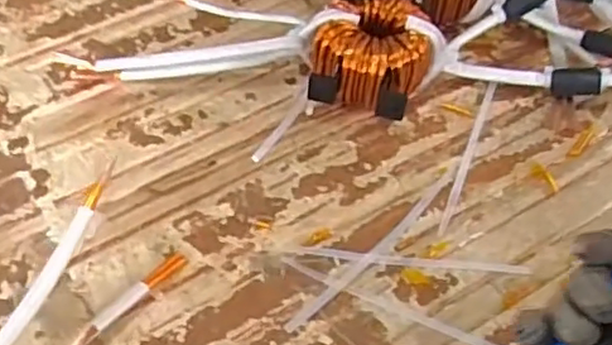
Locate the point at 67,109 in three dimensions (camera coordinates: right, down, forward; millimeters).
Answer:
(-161, -42, 490)

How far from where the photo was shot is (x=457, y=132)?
1.557ft

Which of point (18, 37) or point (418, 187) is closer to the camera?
point (418, 187)

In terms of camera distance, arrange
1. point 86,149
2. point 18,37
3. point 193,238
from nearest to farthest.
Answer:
point 193,238, point 86,149, point 18,37

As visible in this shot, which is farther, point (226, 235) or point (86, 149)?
point (86, 149)

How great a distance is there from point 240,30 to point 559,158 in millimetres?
248

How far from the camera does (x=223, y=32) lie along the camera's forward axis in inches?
21.23

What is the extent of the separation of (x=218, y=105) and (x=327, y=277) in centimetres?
15.8

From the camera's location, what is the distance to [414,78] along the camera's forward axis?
0.48m

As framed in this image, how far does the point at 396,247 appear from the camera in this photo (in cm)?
41.6

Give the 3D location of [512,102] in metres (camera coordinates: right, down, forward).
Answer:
(0.143, -0.047, 0.489)

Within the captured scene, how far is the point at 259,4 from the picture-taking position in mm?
563

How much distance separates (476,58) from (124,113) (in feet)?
0.83

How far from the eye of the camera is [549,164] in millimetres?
458

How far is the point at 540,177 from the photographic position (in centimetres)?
45.0

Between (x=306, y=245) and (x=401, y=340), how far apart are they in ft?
0.27

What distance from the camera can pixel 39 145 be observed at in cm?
47.0

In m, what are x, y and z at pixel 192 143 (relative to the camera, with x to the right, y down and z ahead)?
(-0.075, -0.019, 0.472)

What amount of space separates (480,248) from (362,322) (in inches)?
3.45

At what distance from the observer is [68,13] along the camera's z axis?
0.55 metres

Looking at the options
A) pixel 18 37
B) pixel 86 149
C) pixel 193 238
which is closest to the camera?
pixel 193 238

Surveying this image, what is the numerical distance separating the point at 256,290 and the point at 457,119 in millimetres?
185

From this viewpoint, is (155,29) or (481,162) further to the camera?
(155,29)
